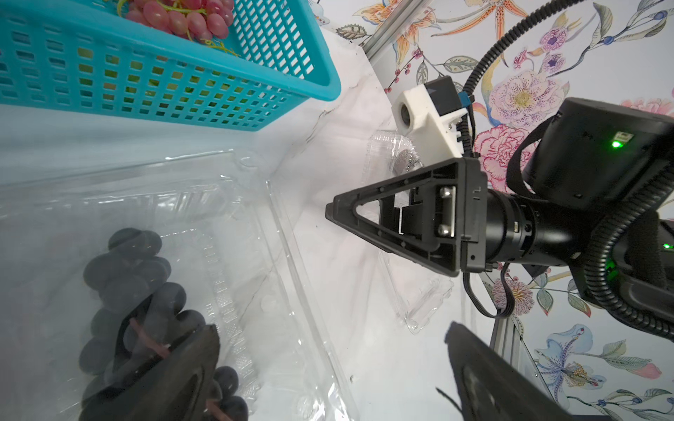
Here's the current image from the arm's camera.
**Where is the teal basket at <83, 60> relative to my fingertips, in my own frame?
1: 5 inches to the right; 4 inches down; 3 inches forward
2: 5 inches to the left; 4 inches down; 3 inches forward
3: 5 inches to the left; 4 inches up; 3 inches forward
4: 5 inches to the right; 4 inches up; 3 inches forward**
3: 5 inches to the left; 4 inches up; 3 inches forward

